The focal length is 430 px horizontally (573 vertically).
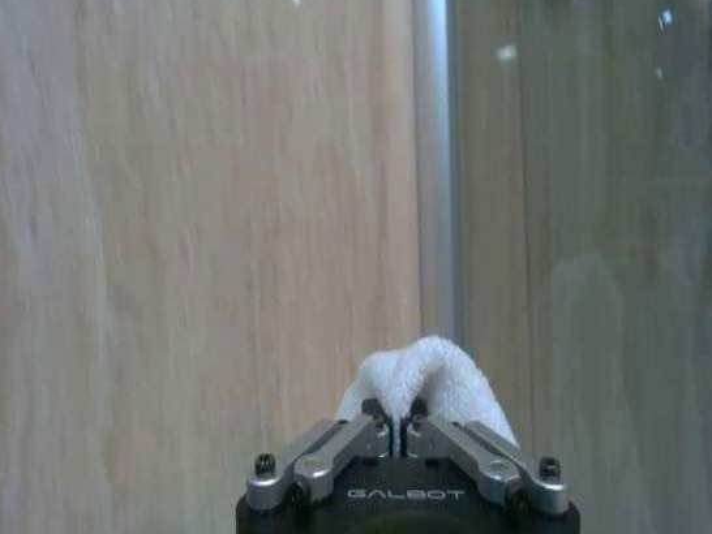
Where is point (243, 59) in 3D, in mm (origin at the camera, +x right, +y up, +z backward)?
(-72, 100, -275)

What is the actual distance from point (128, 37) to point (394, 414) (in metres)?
0.191

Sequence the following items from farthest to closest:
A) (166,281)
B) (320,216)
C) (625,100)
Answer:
1. (625,100)
2. (320,216)
3. (166,281)

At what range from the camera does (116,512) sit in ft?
0.703

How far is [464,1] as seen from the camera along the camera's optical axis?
0.471 m

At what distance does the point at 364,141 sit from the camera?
384 mm

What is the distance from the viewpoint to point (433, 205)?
0.460m

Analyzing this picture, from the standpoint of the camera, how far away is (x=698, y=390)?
380 mm

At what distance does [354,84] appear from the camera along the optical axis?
1.219 feet

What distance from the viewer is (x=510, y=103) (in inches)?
17.75

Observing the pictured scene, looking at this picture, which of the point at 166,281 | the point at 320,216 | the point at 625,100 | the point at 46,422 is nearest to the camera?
the point at 46,422

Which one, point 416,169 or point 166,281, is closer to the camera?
point 166,281

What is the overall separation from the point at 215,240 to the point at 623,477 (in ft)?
1.396

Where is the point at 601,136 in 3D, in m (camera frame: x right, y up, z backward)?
(0.248, 0.099, -0.417)

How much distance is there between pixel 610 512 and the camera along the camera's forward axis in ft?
1.384

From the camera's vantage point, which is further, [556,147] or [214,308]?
[556,147]

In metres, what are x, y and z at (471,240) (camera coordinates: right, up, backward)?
(0.129, 0.022, -0.468)

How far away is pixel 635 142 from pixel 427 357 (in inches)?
14.20

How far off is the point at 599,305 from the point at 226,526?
376 millimetres

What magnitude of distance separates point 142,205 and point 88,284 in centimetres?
4.0

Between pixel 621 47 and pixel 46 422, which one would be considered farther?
pixel 621 47

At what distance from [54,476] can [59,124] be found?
0.386 ft

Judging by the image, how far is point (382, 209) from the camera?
1.341 feet
